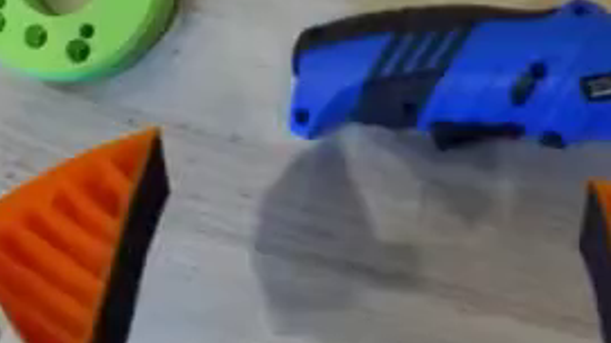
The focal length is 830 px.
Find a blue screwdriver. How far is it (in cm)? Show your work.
Position in the image: (578, 73)
Endpoints: (601, 7), (605, 138)
Apparent size = √((605 - 601)² + (138 - 7)²) = 131 px
True size ≈ 4.8 cm
Distance from the camera = focal length × true size / apparent size = 830 × 4.8 / 131 = 30.4 cm
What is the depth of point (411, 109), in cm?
30.3
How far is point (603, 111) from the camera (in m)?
0.29
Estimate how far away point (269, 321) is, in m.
0.34
